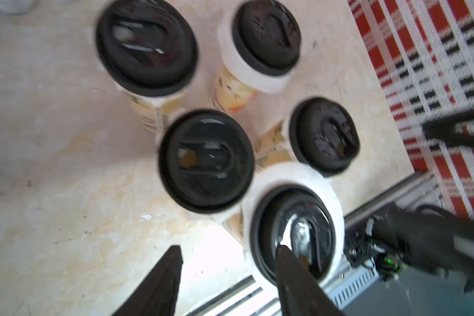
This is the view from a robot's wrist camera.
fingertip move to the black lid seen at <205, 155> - left: 0.7 inches, up: 0.6 inches and forward: 2.9 inches
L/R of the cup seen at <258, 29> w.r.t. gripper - right
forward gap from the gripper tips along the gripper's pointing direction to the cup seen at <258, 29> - 6.1 inches
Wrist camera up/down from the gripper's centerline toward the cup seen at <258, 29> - up
